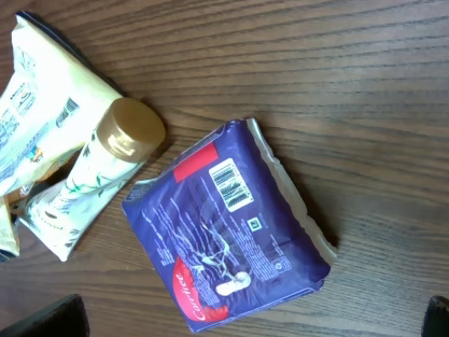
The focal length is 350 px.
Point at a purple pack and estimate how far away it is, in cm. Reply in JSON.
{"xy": [238, 248], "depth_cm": 24.1}
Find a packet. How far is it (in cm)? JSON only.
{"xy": [56, 98], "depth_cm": 29.7}
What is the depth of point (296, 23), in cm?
24.4
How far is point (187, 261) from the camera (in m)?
0.26
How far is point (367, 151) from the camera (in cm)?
25.0
